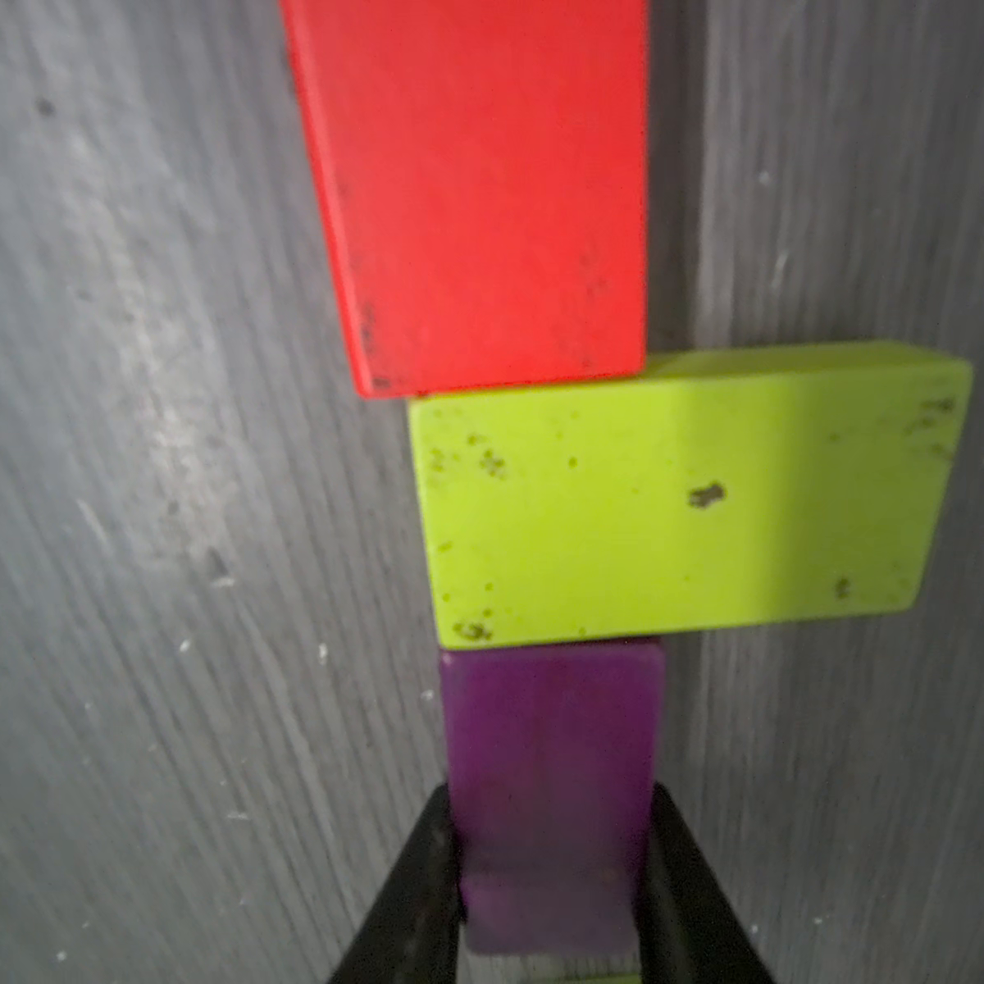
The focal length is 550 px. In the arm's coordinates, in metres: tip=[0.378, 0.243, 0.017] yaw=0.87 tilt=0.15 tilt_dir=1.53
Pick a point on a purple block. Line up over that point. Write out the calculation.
Purple block: at (549, 712)
Going straight down, the gripper lands at: (559, 810)
Gap right in the picture: about -0.003 m
Gap up in the picture: about 0.030 m
Picture right, in the arm's axes = (cos(yaw), sin(yaw)) = (cos(0.87), sin(0.87)) = (0.645, 0.764)
Picture up, in the arm's axes = (-sin(yaw), cos(yaw)) = (-0.764, 0.645)
Move = gap right * picture right + gap up * picture up = -0.003 * (0.645, 0.764) + 0.030 * (-0.764, 0.645) = (-0.025, 0.017) m
Target = tip + move = (0.378, 0.243) + (-0.025, 0.017) = (0.353, 0.260) m
Length of the move = sqrt((-0.025)^2 + 0.017^2) = 0.030 m
Already lined up (within 0.02 m)? 0.030 >= 0.02, so no
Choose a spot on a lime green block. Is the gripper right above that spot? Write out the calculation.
Lime green block: at (725, 489)
Going straight down, the gripper lands at: (559, 810)
Gap right in the picture: about 0.016 m
Gap up in the picture: about 0.060 m
Picture right, in the arm's axes = (cos(yaw), sin(yaw)) = (cos(0.87), sin(0.87)) = (0.645, 0.764)
Picture up, in the arm's axes = (-sin(yaw), cos(yaw)) = (-0.764, 0.645)
Move = gap right * picture right + gap up * picture up = 0.016 * (0.645, 0.764) + 0.060 * (-0.764, 0.645) = (-0.036, 0.051) m
Target = tip + move = (0.378, 0.243) + (-0.036, 0.051) = (0.342, 0.294) m
Length of the move = sqrt((-0.036)^2 + 0.051^2) = 0.062 m
Lined up (within 0.02 m)? 0.062 >= 0.02, so no
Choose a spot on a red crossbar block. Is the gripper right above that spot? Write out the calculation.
Red crossbar block: at (473, 107)
Going straight down, the gripper lands at: (559, 810)
Gap right in the picture: about -0.010 m
Gap up in the picture: about 0.094 m
Picture right, in the arm's axes = (cos(yaw), sin(yaw)) = (cos(0.87), sin(0.87)) = (0.645, 0.764)
Picture up, in the arm's axes = (-sin(yaw), cos(yaw)) = (-0.764, 0.645)
Move = gap right * picture right + gap up * picture up = -0.010 * (0.645, 0.764) + 0.094 * (-0.764, 0.645) = (-0.078, 0.053) m
Target = tip + move = (0.378, 0.243) + (-0.078, 0.053) = (0.300, 0.296) m
Length of the move = sqrt((-0.078)^2 + 0.053^2) = 0.094 m
Lined up (within 0.02 m)? 0.094 >= 0.02, so no
